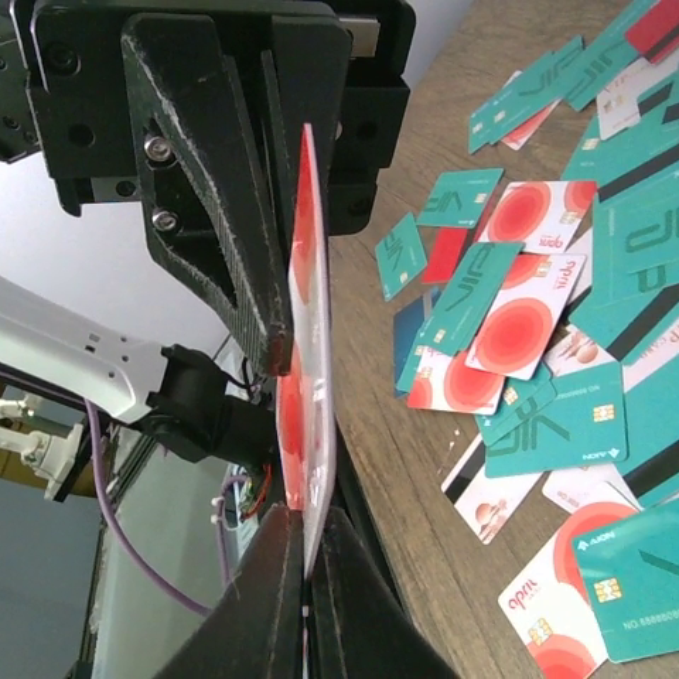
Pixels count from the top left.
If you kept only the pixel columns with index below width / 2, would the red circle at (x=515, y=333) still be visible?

no

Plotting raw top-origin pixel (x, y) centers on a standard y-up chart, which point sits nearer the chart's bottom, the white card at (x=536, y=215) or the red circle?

the white card

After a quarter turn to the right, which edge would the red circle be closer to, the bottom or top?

bottom

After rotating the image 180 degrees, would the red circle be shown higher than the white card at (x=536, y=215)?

yes

